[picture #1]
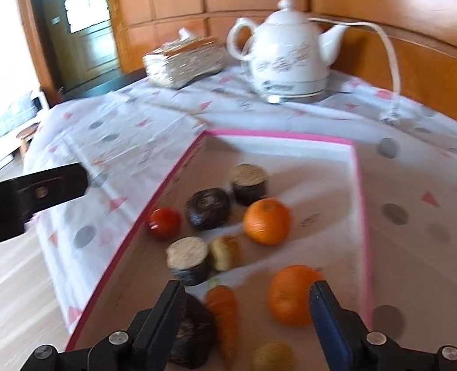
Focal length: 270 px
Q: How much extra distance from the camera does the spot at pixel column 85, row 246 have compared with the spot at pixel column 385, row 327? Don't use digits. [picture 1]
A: ten centimetres
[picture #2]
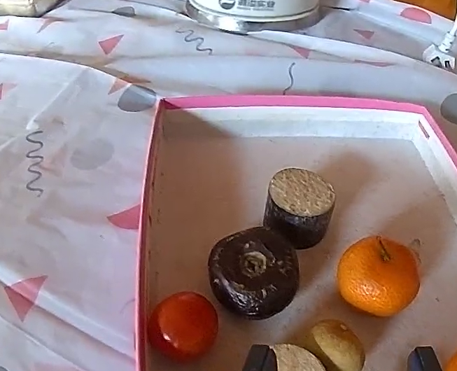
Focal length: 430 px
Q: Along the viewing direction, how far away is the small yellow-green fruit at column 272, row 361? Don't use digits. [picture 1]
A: thirteen centimetres
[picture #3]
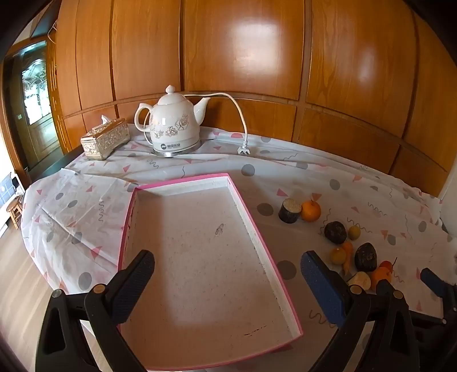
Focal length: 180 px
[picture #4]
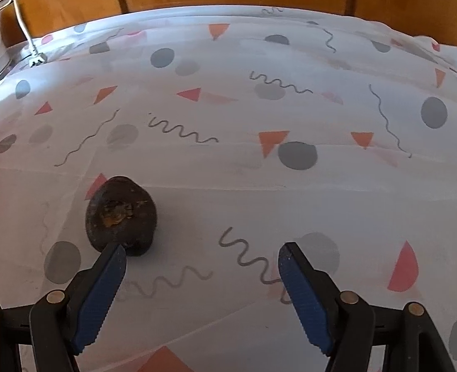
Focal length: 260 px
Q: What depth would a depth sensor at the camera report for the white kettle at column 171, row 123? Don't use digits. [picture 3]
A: forty-one centimetres
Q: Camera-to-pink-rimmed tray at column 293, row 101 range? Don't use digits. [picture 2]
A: twenty-eight centimetres
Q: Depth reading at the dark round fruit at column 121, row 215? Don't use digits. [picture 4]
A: fourteen centimetres
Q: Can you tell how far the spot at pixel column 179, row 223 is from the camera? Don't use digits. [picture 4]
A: sixteen centimetres
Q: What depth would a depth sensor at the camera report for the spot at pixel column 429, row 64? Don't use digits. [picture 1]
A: thirty-four centimetres
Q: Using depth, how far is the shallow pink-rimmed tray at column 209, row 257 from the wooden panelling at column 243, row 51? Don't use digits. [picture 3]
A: fifty-two centimetres
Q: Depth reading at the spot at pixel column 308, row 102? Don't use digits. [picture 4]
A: twenty-three centimetres
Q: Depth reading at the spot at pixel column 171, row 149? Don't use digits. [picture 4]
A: twenty centimetres
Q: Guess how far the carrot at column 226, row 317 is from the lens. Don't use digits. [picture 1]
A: sixteen centimetres
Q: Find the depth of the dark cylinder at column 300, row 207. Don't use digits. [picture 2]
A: twenty-one centimetres
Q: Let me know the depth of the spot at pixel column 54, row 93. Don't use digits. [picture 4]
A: twenty-five centimetres
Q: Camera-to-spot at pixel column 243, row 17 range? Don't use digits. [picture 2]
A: forty-one centimetres
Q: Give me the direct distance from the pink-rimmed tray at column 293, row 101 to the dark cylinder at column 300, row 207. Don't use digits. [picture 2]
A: ten centimetres
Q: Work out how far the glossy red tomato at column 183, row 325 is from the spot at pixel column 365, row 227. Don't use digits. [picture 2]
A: twelve centimetres
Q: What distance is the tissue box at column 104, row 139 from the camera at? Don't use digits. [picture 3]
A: forty-six centimetres
